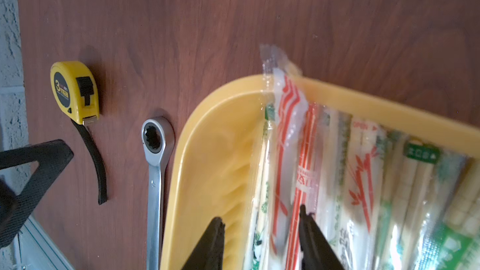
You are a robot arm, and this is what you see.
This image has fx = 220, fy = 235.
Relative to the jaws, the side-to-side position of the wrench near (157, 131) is 10 cm to the left.
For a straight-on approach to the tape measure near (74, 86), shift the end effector 18 cm to the left and 1 cm up.
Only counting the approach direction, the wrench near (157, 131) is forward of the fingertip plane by 10 cm.
